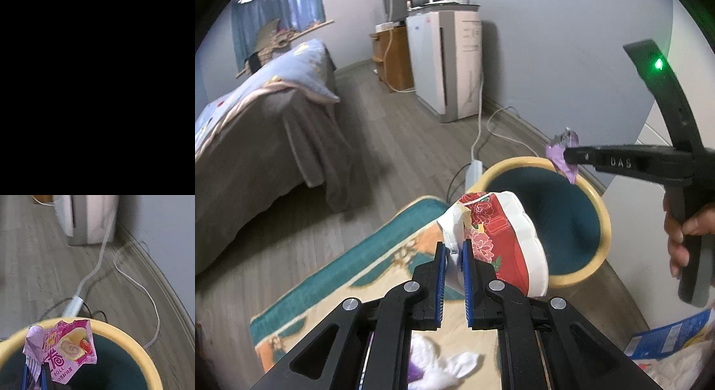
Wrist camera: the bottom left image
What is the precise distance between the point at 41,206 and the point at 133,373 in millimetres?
1331

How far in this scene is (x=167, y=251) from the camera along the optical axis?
2.172ft

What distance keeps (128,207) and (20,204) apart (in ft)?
2.975

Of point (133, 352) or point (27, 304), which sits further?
point (27, 304)

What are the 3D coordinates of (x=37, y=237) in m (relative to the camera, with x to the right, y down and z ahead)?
(-0.302, -0.297, 0.962)

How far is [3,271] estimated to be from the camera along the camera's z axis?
0.758 metres

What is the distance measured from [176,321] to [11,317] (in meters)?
0.576

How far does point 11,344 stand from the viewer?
0.252 m

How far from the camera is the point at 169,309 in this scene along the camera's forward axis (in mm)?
674

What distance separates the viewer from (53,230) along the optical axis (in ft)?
3.342

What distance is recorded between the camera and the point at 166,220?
61.8cm

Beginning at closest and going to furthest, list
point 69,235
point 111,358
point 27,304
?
point 111,358
point 27,304
point 69,235

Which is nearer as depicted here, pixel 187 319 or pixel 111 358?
pixel 111 358

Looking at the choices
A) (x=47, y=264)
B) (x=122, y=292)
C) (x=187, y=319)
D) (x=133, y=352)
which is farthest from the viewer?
(x=47, y=264)

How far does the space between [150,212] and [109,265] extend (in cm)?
29.2

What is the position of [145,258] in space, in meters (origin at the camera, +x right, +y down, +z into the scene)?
(0.212, -0.145, 0.804)

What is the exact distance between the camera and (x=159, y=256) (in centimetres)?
72.0

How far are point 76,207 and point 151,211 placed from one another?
314 millimetres

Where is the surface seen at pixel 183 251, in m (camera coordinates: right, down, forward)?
(0.287, -0.138, 0.576)

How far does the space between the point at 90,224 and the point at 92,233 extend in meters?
0.046

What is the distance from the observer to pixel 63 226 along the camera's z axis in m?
0.944

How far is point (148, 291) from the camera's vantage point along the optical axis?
0.746 meters

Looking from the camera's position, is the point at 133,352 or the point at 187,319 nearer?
the point at 133,352
